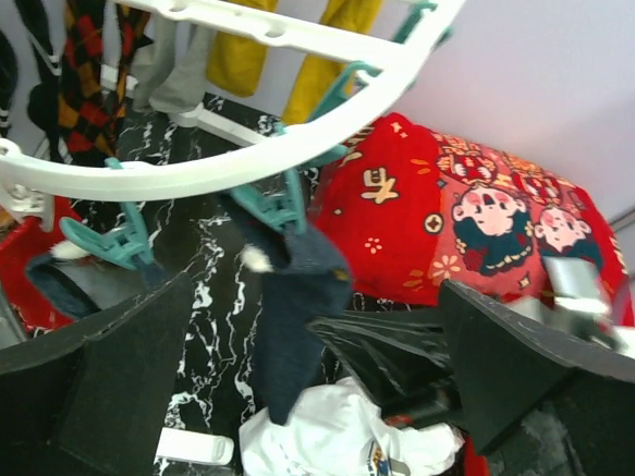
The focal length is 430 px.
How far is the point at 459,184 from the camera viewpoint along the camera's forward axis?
68.0 centimetres

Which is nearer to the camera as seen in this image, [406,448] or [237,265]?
[406,448]

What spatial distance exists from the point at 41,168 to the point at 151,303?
3.54 inches

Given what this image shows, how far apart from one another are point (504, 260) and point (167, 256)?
1.705ft

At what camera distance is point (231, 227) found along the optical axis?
682 millimetres

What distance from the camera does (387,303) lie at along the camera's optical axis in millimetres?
718

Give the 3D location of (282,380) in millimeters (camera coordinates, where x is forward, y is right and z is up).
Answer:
(313, -26, -105)

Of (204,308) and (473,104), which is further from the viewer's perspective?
(473,104)

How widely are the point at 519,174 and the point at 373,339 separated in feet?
2.013

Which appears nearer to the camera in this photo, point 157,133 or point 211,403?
point 211,403

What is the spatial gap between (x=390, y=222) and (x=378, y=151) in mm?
132

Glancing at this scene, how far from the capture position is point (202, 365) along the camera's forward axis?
560mm

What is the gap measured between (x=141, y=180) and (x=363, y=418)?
1.455 feet

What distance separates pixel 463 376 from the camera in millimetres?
123

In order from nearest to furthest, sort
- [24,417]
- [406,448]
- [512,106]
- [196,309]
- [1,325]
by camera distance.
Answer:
[24,417] → [1,325] → [406,448] → [196,309] → [512,106]

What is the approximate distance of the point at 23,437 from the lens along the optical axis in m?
0.064

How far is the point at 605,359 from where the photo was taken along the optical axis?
79 millimetres

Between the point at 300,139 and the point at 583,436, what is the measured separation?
145 mm

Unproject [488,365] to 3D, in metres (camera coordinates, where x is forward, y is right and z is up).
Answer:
(0.105, 0.042, -0.032)

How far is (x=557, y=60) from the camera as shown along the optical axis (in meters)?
0.696

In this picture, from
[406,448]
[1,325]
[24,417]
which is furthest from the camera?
[406,448]

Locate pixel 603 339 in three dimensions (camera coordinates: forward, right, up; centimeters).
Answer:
(22.7, 15.6, -5.5)

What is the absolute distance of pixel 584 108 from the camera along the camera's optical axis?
766mm
